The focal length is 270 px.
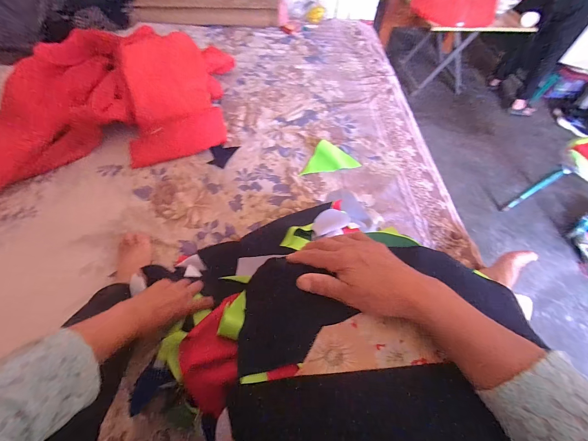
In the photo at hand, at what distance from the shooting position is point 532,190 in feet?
4.957

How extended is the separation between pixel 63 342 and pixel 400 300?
34.2 centimetres

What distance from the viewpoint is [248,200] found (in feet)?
2.452

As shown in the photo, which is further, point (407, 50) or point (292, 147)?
point (407, 50)

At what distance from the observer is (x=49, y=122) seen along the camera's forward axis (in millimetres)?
742

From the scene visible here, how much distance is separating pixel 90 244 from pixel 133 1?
3.652 ft

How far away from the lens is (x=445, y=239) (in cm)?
74.2

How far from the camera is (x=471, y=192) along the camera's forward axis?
175.3 centimetres

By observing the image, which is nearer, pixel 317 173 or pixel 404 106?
pixel 317 173

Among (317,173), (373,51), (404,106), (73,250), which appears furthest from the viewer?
(373,51)

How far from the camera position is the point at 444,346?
0.252m

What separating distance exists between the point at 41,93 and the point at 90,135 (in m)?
0.153

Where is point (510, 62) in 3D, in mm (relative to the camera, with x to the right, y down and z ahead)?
(1686, -1232, 2127)

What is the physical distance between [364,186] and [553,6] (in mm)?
2199

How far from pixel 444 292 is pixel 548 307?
1.596m

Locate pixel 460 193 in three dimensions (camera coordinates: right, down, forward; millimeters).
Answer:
(1084, -174, 1780)

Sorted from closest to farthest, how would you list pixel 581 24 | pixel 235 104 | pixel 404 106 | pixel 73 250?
pixel 73 250, pixel 235 104, pixel 404 106, pixel 581 24

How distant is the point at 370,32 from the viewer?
1.341 meters

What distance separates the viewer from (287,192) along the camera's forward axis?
77.4cm

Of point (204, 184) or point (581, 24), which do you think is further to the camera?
point (581, 24)

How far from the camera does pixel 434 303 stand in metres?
0.255

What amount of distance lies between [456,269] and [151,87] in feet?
2.800

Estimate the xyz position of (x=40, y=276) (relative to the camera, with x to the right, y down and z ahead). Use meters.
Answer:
(-0.543, 0.120, 0.586)
